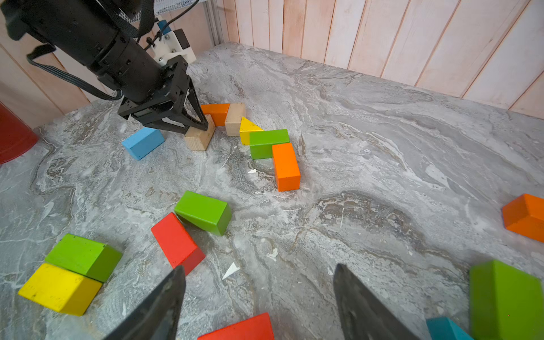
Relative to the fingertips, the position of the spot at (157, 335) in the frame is lower.
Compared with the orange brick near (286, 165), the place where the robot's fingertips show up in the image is lower.
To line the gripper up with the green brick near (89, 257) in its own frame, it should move 18 centimetres left and 8 centimetres down.
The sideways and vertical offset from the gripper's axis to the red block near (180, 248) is 9 centimetres left and 7 centimetres down.
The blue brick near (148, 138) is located 32 centimetres from the end effector's fingertips.
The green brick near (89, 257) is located 21 centimetres from the end effector's fingertips.
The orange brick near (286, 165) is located 17 centimetres from the end effector's fingertips.
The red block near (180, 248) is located 14 centimetres from the end effector's fingertips.
